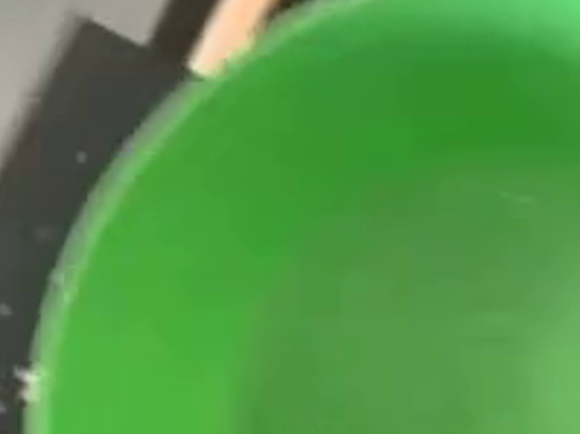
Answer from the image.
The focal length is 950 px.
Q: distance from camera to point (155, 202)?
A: roughly 13 centimetres
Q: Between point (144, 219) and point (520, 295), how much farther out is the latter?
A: roughly 2 centimetres
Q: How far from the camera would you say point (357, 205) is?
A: roughly 14 centimetres
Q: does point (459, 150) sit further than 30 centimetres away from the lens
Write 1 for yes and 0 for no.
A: 0
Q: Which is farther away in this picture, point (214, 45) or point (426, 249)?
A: point (214, 45)
